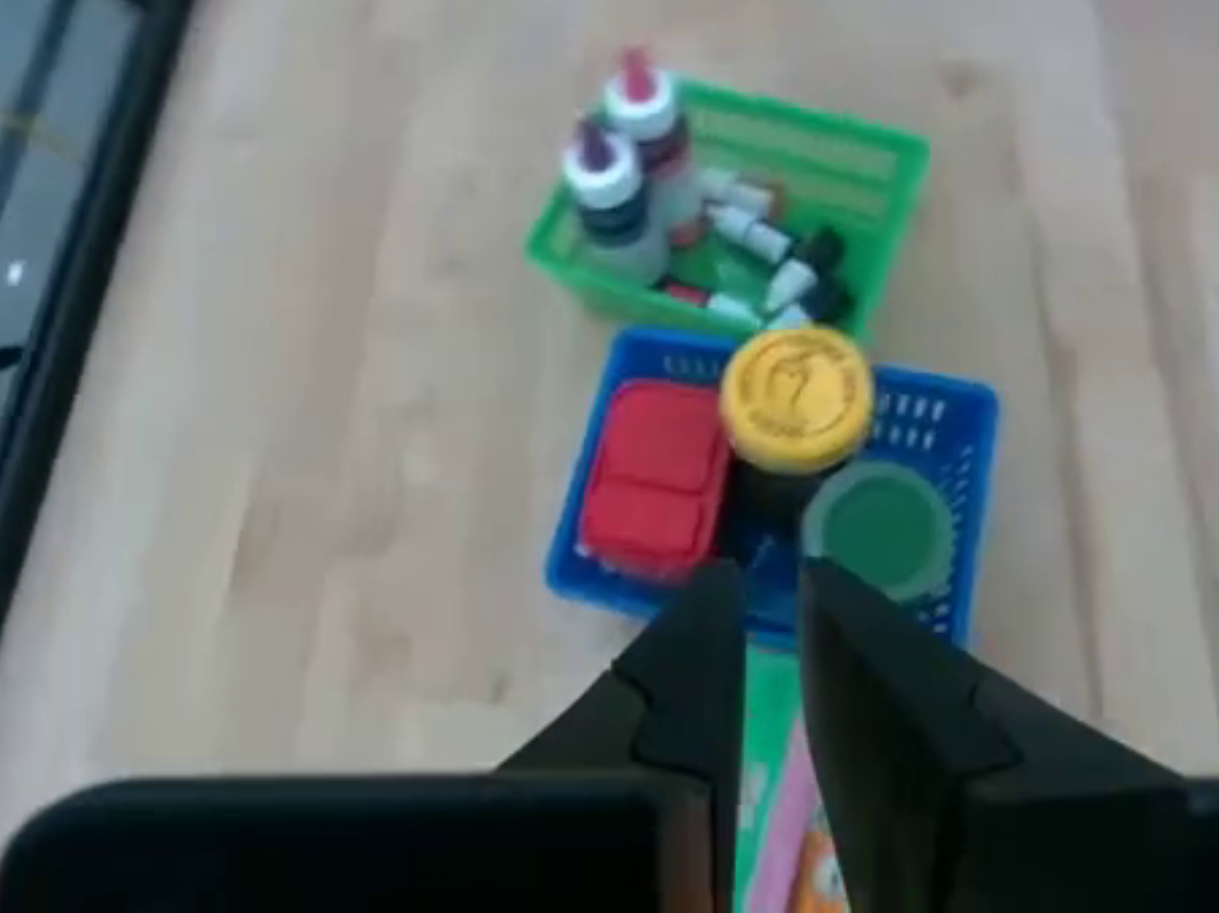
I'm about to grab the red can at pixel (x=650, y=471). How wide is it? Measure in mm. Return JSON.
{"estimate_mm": 48}

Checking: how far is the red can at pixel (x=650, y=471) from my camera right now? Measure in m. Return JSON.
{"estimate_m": 0.305}

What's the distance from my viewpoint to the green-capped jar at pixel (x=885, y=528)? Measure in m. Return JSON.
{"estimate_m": 0.263}

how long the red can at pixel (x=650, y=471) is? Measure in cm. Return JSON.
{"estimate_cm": 6.8}

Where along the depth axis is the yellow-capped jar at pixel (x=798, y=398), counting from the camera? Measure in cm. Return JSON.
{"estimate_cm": 27.9}

